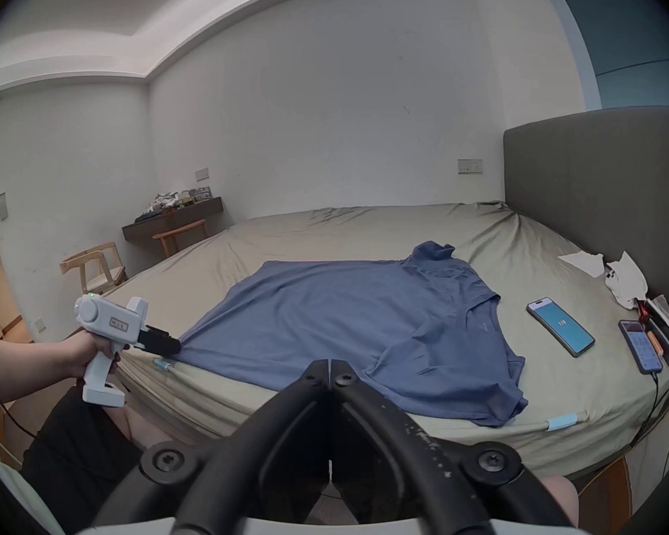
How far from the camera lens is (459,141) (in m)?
1.224

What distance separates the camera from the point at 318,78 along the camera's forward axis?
4.143 feet

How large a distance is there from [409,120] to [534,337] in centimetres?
143.3

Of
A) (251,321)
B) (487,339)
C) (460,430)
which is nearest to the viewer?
(460,430)

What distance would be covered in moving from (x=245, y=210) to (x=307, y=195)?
0.586 meters

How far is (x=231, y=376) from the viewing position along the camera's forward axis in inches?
13.28

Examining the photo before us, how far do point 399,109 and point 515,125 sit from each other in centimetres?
75.4

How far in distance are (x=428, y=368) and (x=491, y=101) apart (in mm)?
1672

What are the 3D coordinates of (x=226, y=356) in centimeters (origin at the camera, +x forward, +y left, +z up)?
(38.2, 19.8, -16.4)

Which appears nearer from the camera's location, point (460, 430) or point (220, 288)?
point (460, 430)

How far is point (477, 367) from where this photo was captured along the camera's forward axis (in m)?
0.288

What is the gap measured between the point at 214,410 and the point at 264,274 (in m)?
0.437

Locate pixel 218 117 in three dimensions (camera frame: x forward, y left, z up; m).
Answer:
(1.536, 0.975, 1.247)

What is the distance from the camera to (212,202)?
177.0cm

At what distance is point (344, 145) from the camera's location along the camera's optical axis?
143.5 cm

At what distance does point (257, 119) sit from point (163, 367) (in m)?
1.755

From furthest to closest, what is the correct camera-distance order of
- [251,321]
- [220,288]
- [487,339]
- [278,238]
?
[278,238] → [220,288] → [251,321] → [487,339]

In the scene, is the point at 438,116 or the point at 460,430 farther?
the point at 438,116

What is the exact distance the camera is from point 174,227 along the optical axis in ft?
4.738

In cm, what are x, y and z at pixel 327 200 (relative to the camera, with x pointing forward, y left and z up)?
(163.4, 4.7, 47.9)

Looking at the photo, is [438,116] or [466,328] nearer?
[466,328]

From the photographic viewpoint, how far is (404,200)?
149.0cm

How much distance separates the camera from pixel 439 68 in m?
1.041
